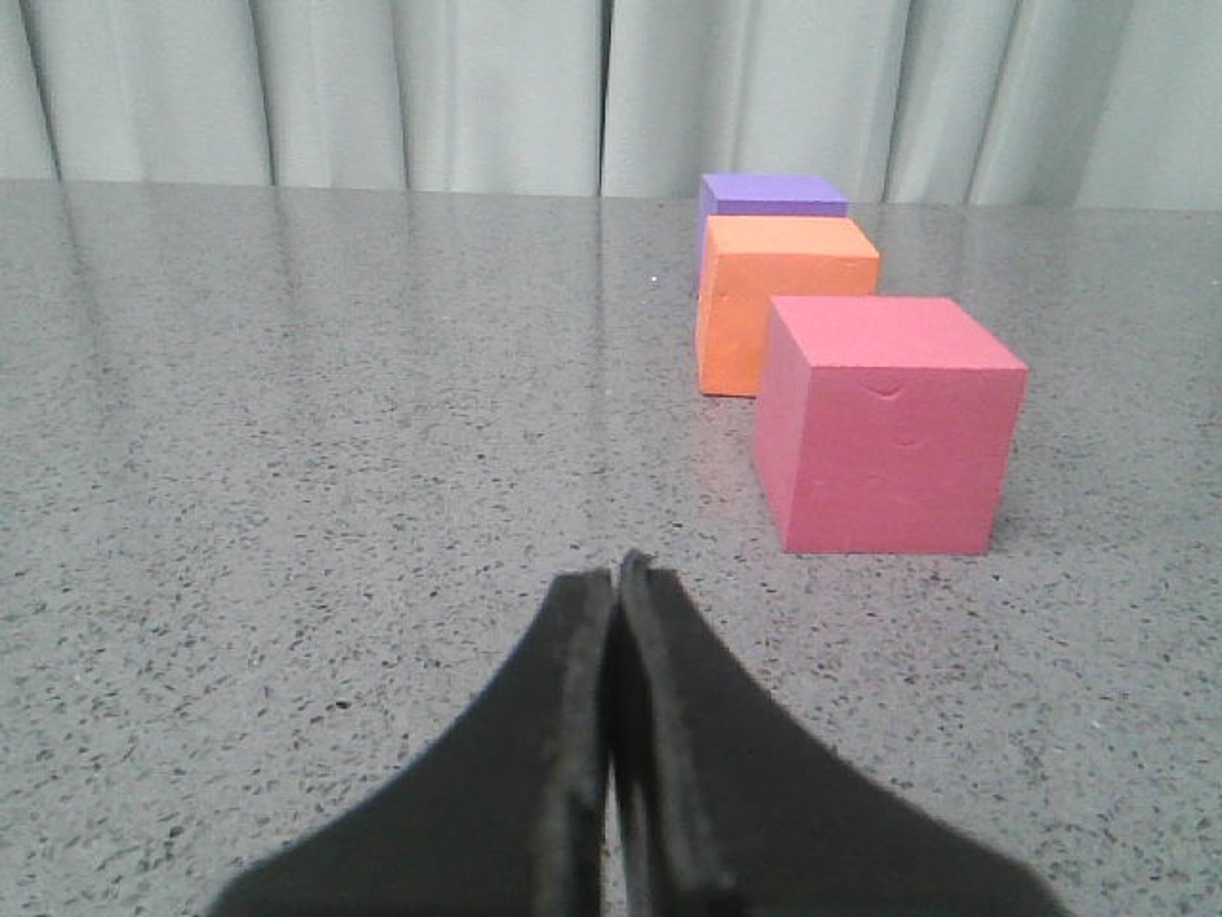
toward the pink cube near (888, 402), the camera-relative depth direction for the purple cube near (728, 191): closer
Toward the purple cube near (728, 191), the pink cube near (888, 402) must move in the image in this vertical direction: up.
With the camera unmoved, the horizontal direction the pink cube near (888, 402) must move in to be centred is left.
